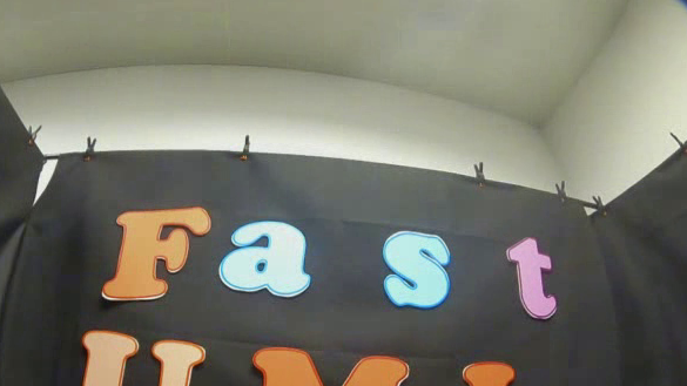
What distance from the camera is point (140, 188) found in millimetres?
777

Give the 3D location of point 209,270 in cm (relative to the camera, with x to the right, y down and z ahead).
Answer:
(-26.6, 17.1, 69.7)

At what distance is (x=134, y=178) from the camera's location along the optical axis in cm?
78.7

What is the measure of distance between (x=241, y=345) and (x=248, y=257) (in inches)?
8.12

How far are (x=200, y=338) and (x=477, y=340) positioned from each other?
1.816 feet

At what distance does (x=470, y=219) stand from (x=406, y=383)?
1.577 feet

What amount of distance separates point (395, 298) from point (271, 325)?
268mm

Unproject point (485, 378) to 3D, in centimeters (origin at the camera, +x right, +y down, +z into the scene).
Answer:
(30.2, 37.5, 61.6)

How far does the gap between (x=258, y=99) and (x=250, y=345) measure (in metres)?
1.019

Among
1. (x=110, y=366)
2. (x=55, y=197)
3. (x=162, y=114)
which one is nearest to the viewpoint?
(x=110, y=366)

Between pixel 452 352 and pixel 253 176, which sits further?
pixel 253 176

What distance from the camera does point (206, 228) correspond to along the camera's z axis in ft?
2.462

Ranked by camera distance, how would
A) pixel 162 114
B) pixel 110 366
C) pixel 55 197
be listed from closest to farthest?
pixel 110 366 < pixel 55 197 < pixel 162 114

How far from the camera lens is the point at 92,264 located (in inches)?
25.49

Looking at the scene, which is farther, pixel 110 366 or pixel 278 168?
pixel 278 168

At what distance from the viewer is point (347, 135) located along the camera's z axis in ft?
4.225

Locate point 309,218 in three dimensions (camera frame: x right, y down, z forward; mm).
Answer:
(-78, 67, 860)

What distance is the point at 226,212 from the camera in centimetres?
79.3

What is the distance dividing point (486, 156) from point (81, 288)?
1442 millimetres

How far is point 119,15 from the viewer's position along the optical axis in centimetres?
115.9

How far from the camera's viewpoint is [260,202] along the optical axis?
2.743ft

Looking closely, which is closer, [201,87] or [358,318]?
[358,318]

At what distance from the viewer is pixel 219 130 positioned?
1.188 m
